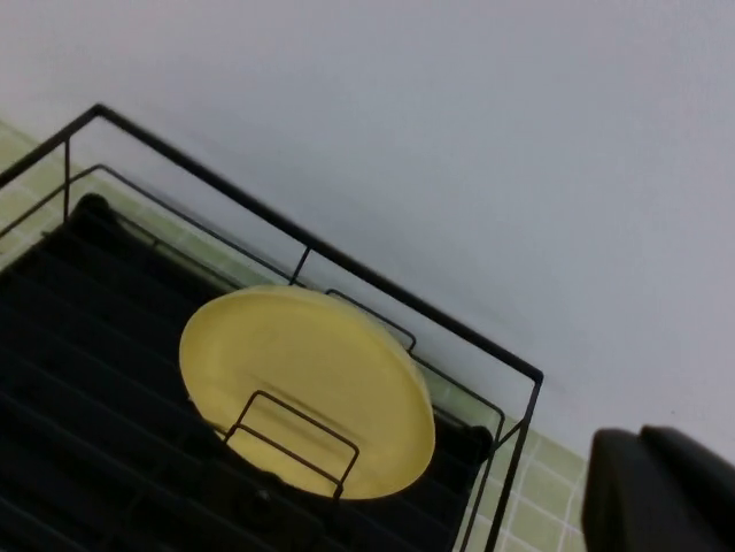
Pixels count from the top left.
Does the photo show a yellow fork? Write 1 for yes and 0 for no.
0
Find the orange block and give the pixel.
I don't see the orange block anywhere in the frame.
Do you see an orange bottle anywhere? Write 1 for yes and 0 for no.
0
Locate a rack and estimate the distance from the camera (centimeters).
column 69, row 346, 51 cm
